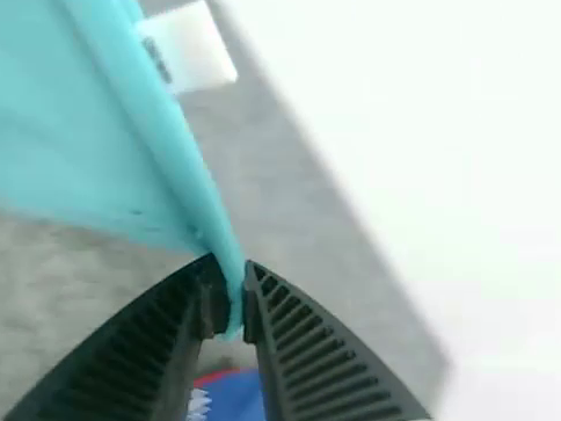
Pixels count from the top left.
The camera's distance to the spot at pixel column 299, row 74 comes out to 52.8 cm.
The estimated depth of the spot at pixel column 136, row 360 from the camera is 9.5 cm.
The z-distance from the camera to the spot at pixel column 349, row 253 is 62.4 cm.
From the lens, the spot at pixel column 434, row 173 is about 54.2 cm away.
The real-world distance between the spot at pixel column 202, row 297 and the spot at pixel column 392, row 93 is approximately 42.4 cm.
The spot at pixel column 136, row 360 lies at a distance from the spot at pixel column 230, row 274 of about 3.7 cm.
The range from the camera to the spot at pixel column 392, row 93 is 50.2 cm.
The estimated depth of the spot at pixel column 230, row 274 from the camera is 12.8 cm.
